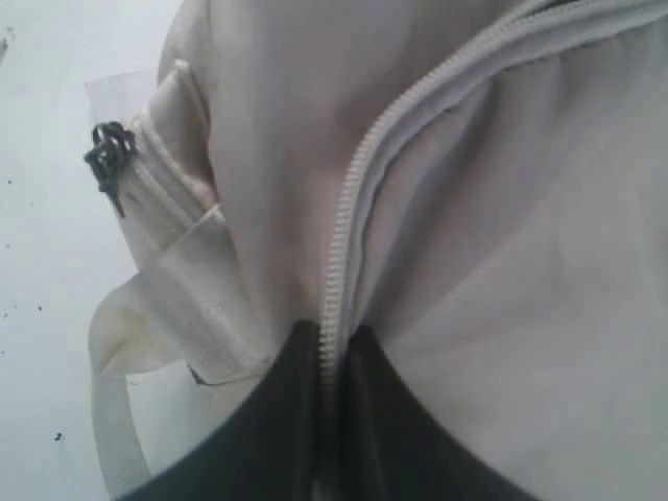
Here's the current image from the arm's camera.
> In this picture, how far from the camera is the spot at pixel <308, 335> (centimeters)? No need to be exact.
Approximately 11 cm.
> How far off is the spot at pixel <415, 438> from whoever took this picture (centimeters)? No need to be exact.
It's 7 cm away.
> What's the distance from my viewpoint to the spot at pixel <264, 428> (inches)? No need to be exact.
The depth is 3 in.
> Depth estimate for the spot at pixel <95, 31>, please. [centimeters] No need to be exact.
It's roughly 29 cm from the lens.
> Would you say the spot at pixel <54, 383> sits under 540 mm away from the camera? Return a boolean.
True
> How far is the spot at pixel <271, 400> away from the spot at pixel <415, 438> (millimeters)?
Around 24 mm, point to point.
